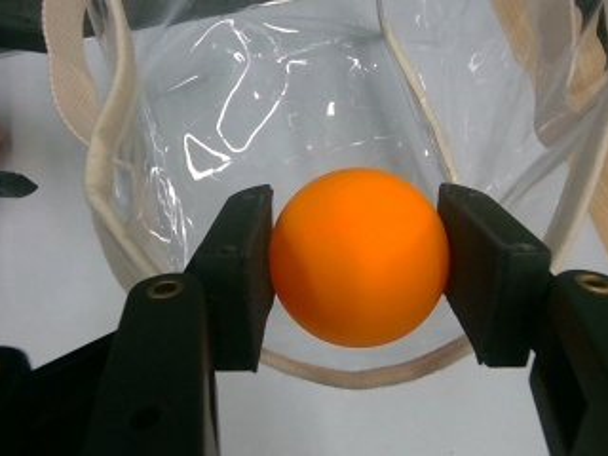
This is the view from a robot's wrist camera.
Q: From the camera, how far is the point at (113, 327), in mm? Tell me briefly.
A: In this image, the depth of the point at (113, 327) is roughly 309 mm.
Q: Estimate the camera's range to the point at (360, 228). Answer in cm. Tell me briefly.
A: The point at (360, 228) is at a depth of 8.9 cm.
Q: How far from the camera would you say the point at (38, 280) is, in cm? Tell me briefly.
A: The point at (38, 280) sits 32.0 cm from the camera.
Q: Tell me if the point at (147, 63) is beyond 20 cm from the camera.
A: yes
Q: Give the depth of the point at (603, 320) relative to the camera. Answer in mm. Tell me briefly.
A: In this image, the depth of the point at (603, 320) is roughly 60 mm.
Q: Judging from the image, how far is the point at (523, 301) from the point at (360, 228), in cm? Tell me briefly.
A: Straight-line distance, the point at (523, 301) to the point at (360, 228): 3.5 cm.
